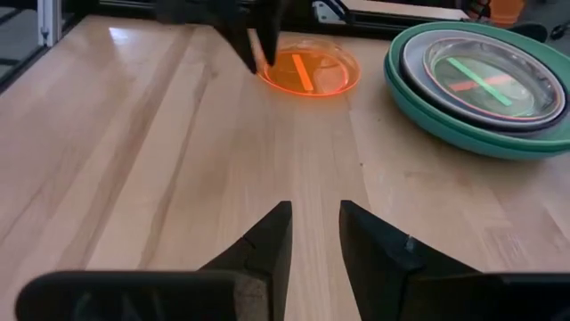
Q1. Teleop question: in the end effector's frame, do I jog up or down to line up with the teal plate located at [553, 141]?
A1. down

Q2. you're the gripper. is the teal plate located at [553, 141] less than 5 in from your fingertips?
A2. no

